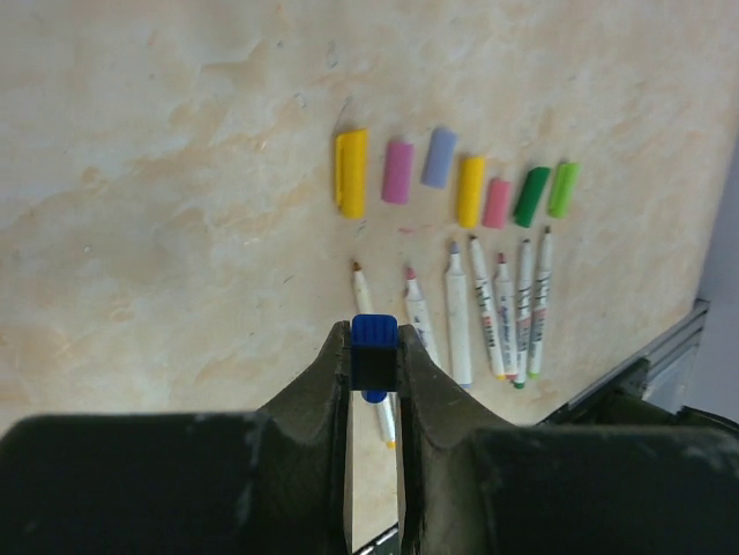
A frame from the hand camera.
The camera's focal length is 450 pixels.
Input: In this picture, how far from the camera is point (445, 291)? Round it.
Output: It's about 29 centimetres away.
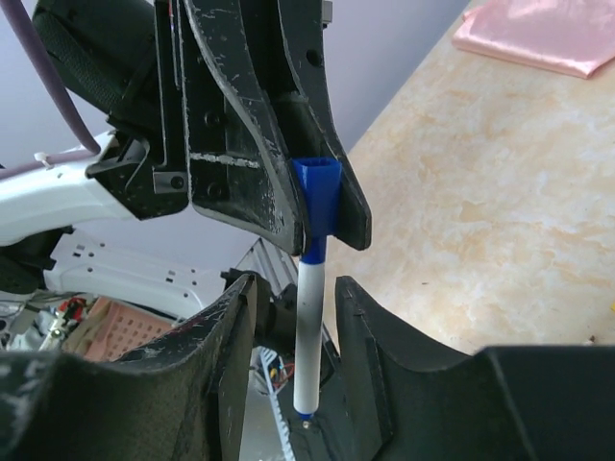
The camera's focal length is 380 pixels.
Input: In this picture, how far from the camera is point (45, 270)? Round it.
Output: It's about 40 centimetres away.
